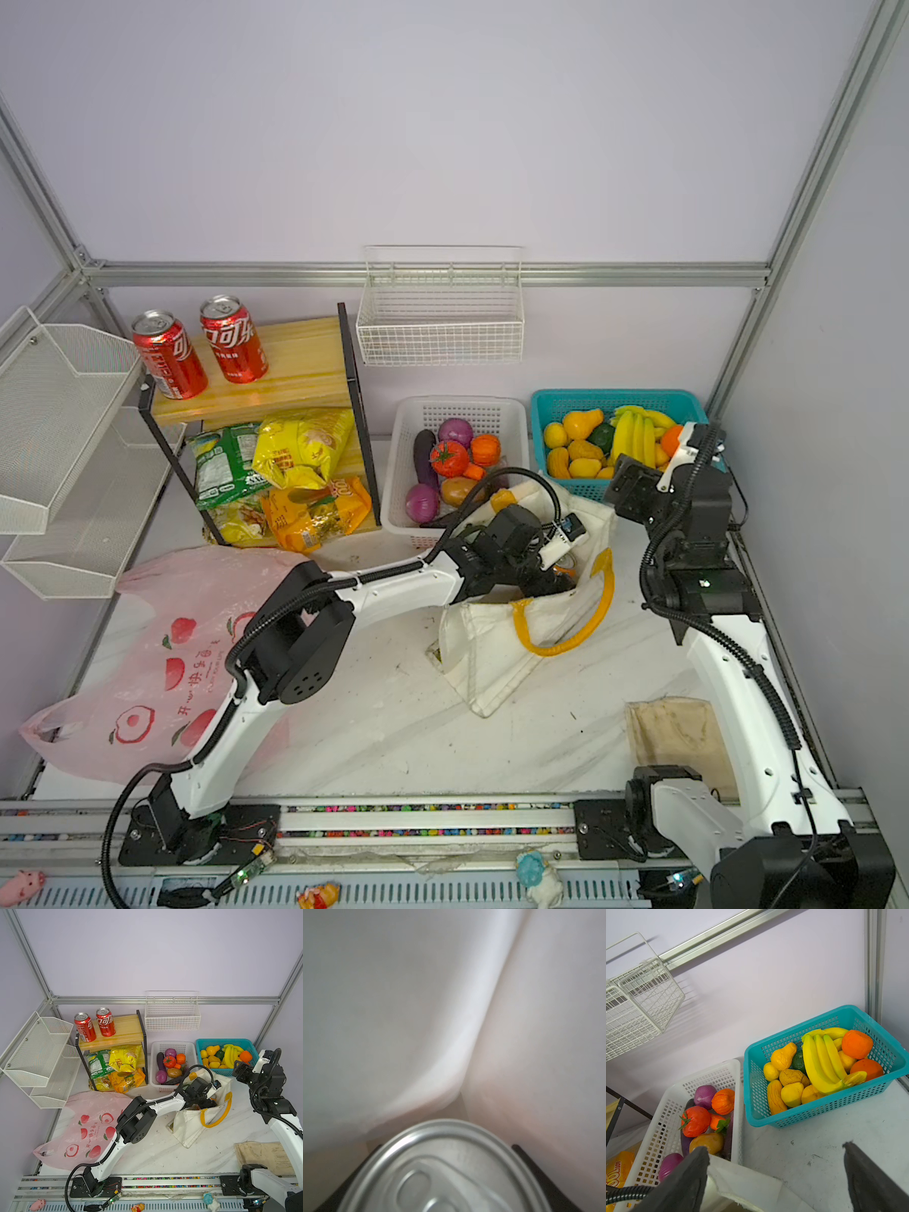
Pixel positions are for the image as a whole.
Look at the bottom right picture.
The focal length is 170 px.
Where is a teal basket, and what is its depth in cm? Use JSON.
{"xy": [901, 1056], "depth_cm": 33.3}
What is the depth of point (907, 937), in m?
0.323
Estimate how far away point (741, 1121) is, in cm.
41.1
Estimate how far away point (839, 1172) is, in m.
0.333
